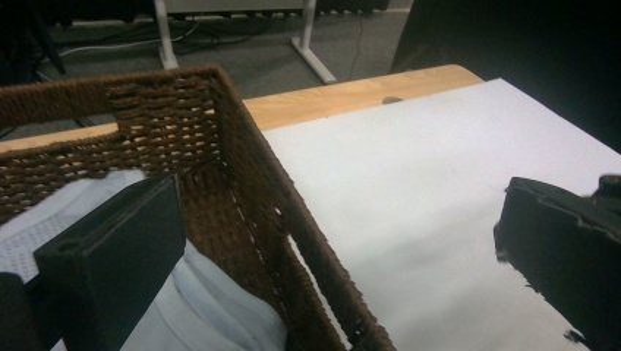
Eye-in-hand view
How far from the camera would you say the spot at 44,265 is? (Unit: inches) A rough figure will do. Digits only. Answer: 2
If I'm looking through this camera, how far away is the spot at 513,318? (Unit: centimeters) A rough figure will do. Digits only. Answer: 28
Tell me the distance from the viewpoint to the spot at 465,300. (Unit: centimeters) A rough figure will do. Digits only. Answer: 28
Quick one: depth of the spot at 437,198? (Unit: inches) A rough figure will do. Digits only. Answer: 14
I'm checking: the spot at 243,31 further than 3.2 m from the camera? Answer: no
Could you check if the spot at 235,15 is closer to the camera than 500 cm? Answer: yes
